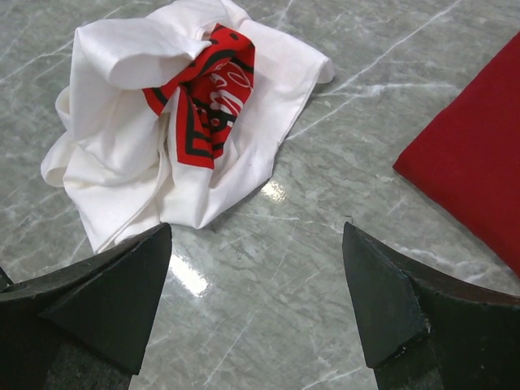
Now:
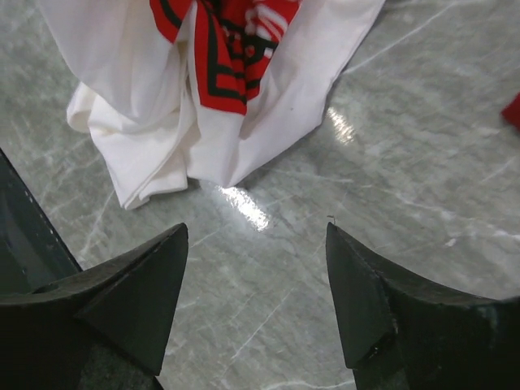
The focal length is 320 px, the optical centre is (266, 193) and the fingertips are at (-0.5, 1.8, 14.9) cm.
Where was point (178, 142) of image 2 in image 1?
[156, 191]
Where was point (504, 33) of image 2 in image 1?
[388, 116]
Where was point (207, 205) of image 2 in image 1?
[178, 247]
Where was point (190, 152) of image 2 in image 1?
[163, 201]
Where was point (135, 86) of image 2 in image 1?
[124, 146]
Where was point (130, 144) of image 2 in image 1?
[108, 195]
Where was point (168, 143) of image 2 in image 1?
[147, 192]
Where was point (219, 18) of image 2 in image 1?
[192, 98]
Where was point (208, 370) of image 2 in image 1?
out of view
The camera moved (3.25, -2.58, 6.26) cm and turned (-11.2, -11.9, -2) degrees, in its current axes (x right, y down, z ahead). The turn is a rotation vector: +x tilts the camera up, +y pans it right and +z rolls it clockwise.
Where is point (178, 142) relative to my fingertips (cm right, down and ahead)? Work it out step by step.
In image 1: (156, 191)
Lens distortion: small
Without the rotation = (156, 191) rotated by (11.2, 11.9, 2) degrees = (226, 126)
Disparity in x = 226 - 178 = 48 px
Pixels from centre = 226 - 266 = -40 px
Depth = (focal length * move right - pixels from centre * move ahead) / disparity = (320 * 3.25 - (-40) * 6.26) / 48 = (1040 - (-250.4)) / 48 = 1290.4 / 48 = 26.9 cm
Right of the camera = (x - centre x) * depth / focal length = (178 - 266) * 26.9 / 320 = -7.4 cm
Down from the camera = (y - centre y) * depth / focal length = (142 - 193) * 26.9 / 320 = -4.3 cm
Offset = (right, down, depth) - fingertips = (-7.4, -4.3, 26.9) - (-0.5, 1.8, 14.9) = (-6.9, -6.1, 12.0) cm
Between the fingers? no
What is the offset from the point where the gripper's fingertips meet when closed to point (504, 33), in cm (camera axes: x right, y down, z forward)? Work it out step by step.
In image 1: (388, 116)
Lens distortion: small, but the point shifts too little to triangulate reliably
Depth: about 22.5 cm
Right of the camera: about 17.0 cm
Down from the camera: about -11.4 cm
Offset = (right, down, depth) - fingertips = (17.0, -11.4, 22.5) - (-0.5, 1.8, 14.9) = (17.5, -13.2, 7.6) cm
Between the fingers? no
